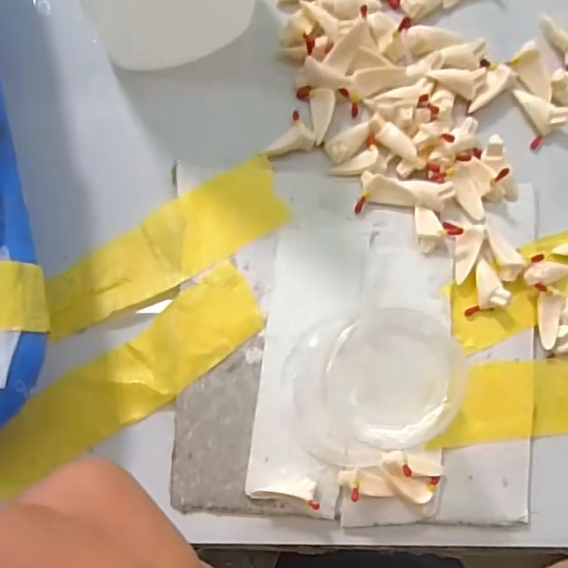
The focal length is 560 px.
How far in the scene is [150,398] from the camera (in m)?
0.14

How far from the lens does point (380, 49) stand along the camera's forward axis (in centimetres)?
17.1

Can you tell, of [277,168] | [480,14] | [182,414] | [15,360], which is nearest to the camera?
[15,360]

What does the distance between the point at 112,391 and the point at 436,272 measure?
0.09 m

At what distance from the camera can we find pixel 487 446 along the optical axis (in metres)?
0.14

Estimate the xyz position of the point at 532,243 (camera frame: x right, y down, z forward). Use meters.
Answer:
(0.064, -0.008, 0.162)

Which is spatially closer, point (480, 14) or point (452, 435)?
point (452, 435)

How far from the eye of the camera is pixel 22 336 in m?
0.12

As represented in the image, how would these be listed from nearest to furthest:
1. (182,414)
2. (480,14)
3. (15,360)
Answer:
1. (15,360)
2. (182,414)
3. (480,14)

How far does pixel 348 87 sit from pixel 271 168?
30mm

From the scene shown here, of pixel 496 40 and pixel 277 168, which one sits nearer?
pixel 277 168

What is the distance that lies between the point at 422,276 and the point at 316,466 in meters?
0.06

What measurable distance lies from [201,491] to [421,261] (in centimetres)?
8.2

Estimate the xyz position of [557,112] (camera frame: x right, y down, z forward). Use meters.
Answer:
(0.070, -0.041, 0.169)

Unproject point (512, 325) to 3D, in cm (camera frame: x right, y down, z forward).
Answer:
(5.8, 1.3, 15.4)

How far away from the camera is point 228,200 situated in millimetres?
155

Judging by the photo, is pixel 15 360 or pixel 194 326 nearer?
pixel 15 360

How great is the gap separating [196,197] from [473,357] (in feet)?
0.27

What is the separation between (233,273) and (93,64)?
0.232ft

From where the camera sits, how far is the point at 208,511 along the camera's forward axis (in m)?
0.14

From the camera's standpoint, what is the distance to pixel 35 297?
0.12m

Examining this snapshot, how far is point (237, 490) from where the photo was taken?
13.6cm

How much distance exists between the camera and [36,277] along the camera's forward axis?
0.12 m
